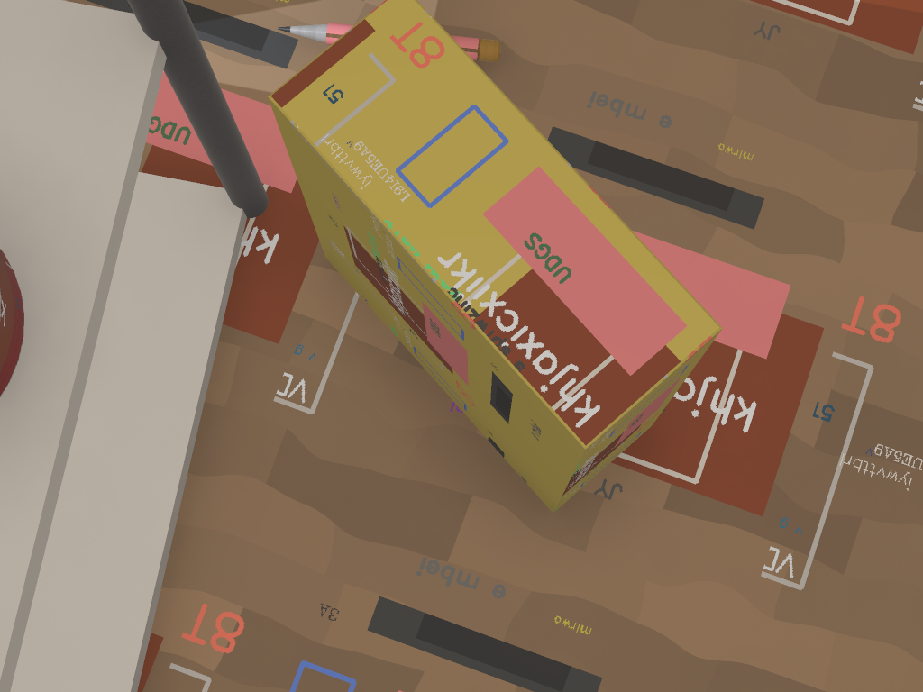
> Looking at this photo, is the box at <486, 250> farther from the camera than pixel <731, 227>? Reply YES or NO.
NO
> Looking at this photo, is pixel <107, 230> farther from the camera than pixel <89, 466>? Reply YES or NO.
NO
> Looking at this photo, is pixel <493, 68> farther from the camera than pixel <427, 154>? Reply YES or NO.
YES
> Looking at this photo, is pixel <41, 627> farther from the camera than pixel <2, 418>? Reply YES or NO.
YES
> Find the distance between the box at <486, 250> and pixel <427, 154>. (in centimeters) Just the number.
3.8
> Estimate, in the real 3D scene, the distance from pixel <41, 627> to pixel <493, 68>. (in centimeters) Just the number.
32.7
